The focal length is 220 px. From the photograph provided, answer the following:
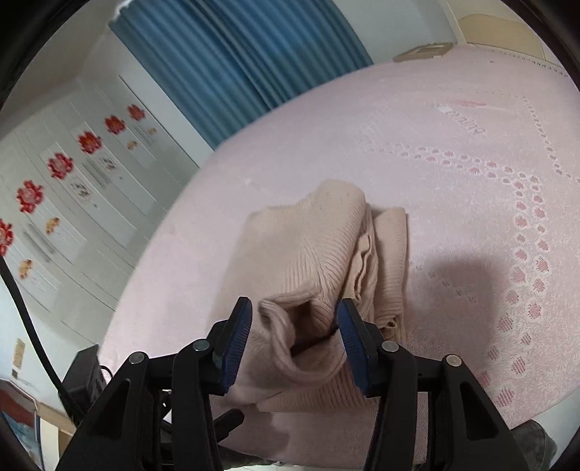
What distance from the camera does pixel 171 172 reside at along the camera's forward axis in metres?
2.048

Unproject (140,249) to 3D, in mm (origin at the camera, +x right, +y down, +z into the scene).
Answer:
(-1255, 28, 1540)

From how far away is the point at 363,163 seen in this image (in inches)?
14.05

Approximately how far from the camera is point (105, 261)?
48.54 inches

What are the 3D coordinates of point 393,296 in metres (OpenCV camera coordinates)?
(0.082, 0.041, 0.167)

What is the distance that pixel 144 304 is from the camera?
19.91 inches

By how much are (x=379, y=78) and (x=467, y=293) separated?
987 mm

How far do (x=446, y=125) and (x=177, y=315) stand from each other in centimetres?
62.3

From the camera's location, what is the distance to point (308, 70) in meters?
1.551

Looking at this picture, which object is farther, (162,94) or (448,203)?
(162,94)

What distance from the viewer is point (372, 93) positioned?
1.988 feet

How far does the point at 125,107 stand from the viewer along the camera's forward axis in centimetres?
154.0

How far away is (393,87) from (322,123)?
0.302 m

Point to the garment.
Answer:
[315,261]

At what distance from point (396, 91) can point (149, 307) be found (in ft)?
3.118

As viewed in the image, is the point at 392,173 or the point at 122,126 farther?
the point at 122,126

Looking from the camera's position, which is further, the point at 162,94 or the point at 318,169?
the point at 162,94

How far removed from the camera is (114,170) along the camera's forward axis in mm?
1421
